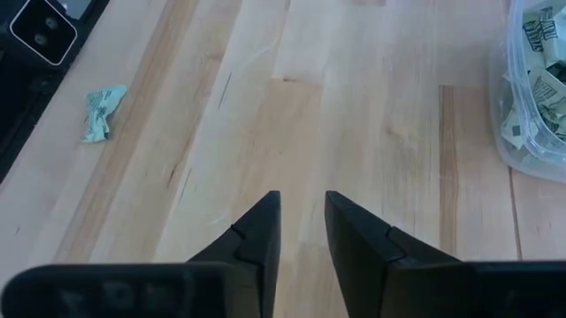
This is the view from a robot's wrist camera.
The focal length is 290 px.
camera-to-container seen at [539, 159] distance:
16.0 cm.
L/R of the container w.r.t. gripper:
Right.
